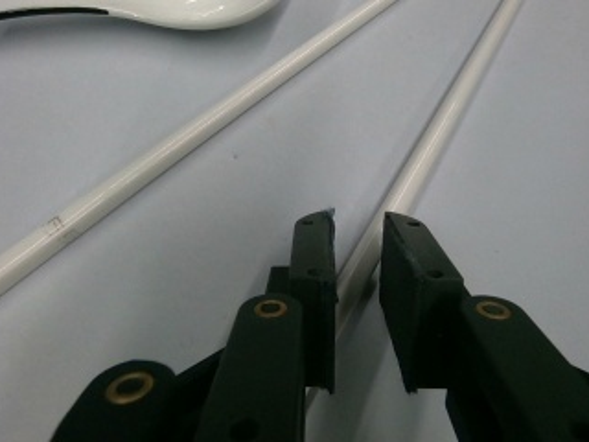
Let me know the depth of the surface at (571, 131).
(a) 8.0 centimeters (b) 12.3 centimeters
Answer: b
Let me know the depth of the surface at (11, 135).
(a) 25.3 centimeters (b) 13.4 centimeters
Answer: b
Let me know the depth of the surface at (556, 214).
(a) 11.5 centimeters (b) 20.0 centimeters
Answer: a
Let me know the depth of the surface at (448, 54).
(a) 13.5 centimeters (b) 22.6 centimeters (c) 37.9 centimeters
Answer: a
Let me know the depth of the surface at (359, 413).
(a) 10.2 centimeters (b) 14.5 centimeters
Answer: a
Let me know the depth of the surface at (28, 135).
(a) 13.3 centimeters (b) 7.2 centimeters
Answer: a
